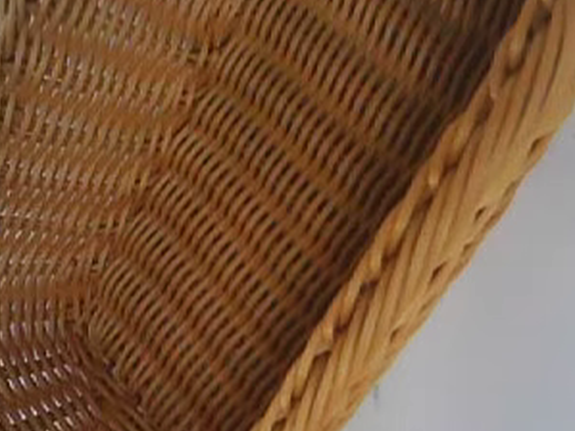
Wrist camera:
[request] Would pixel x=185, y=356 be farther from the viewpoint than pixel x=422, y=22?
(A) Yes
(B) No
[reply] (A)
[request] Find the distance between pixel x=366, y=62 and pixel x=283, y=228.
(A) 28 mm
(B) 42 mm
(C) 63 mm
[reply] (C)
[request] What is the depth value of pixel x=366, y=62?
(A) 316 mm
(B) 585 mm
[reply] (A)
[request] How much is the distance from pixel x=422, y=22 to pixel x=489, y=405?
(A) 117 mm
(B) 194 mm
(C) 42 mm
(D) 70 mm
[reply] (A)
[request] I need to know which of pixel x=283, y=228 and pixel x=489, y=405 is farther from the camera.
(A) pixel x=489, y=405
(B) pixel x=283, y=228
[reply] (B)
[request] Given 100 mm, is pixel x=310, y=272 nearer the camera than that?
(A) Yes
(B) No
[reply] (B)
